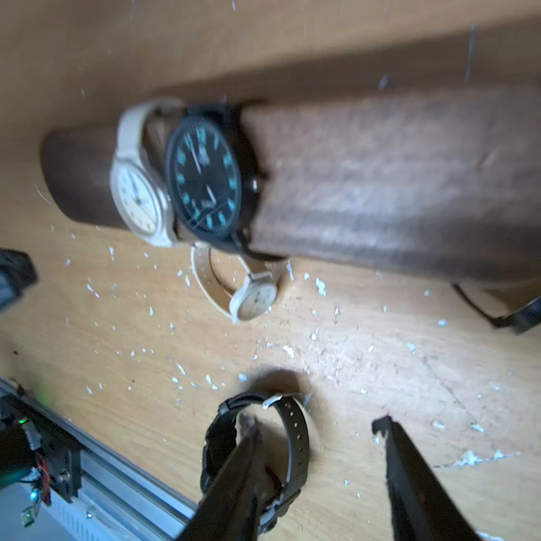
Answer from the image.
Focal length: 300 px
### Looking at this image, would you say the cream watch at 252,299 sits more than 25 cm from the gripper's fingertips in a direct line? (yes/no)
no

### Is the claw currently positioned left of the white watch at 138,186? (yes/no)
no

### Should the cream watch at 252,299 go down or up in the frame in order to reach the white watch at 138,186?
up

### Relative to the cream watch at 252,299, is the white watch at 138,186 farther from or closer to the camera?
closer

